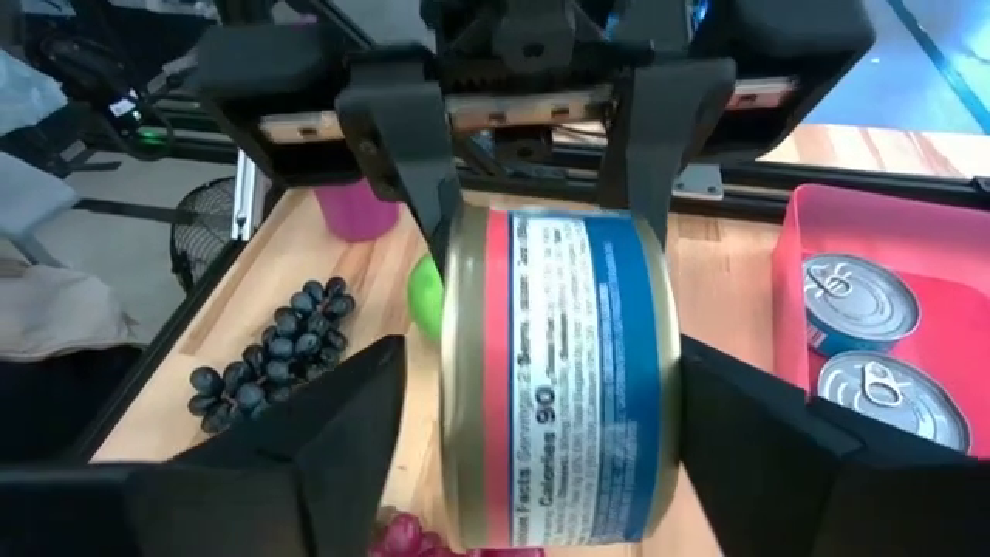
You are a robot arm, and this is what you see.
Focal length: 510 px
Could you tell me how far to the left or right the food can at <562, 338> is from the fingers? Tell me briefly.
Close to 2 mm right.

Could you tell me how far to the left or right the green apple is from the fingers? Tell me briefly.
Close to 59 mm left.

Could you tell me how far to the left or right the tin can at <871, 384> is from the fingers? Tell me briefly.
Close to 242 mm right.

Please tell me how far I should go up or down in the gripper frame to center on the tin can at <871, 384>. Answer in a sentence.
Shift 130 mm down to line up.

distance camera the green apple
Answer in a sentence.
It's roughly 361 mm from the lens.

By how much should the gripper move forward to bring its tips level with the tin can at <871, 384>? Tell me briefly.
Approximately 190 mm.

